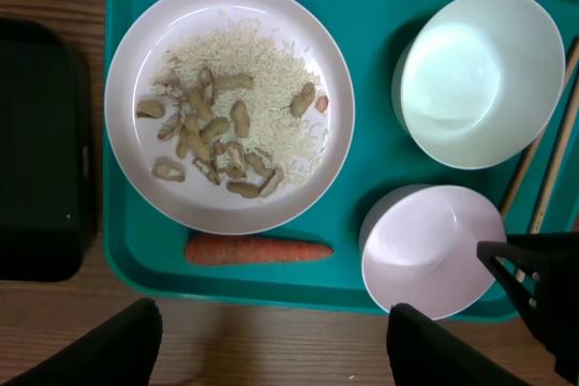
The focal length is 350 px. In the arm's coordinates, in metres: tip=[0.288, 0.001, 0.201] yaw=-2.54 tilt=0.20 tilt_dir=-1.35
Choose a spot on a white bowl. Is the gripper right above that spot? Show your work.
White bowl: pixel (428, 223)
Spot straight below the gripper: (255, 171)
Gap right in the picture ≈ 0.155 m
Gap up in the picture ≈ -0.050 m
Picture right, in the arm's axes = (cos(yaw), sin(yaw)) = (cos(-2.54), sin(-2.54)) = (-0.824, -0.566)
Picture up, in the arm's axes = (-sin(yaw), cos(yaw)) = (0.566, -0.824)
Move = gap right × picture right + gap up × picture up = 0.155 × (-0.824, -0.566) + (-0.050) × (0.566, -0.824) = (-0.156, -0.047) m
Target = tip + move = (0.288, 0.001) + (-0.156, -0.047) = (0.132, -0.046) m
Distance to move = √((-0.156)² + (-0.047)²) = 0.163 m
Lined up (within 0.02 m)? 0.163 ≥ 0.02, so no
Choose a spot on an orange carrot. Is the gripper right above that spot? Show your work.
Orange carrot: pixel (211, 250)
Spot straight below the gripper: (255, 171)
Gap right in the picture ≈ -0.036 m
Gap up in the picture ≈ -0.064 m
Picture right, in the arm's axes = (cos(yaw), sin(yaw)) = (cos(-2.54), sin(-2.54)) = (-0.824, -0.566)
Picture up, in the arm's axes = (-sin(yaw), cos(yaw)) = (0.566, -0.824)
Move = gap right × picture right + gap up × picture up = -0.036 × (-0.824, -0.566) + (-0.064) × (0.566, -0.824) = (-0.007, 0.073) m
Target = tip + move = (0.288, 0.001) + (-0.007, 0.073) = (0.281, 0.074) m
Distance to move = √((-0.007)² + 0.073²) = 0.073 m
Lined up (within 0.02 m)? 0.073 ≥ 0.02, so no
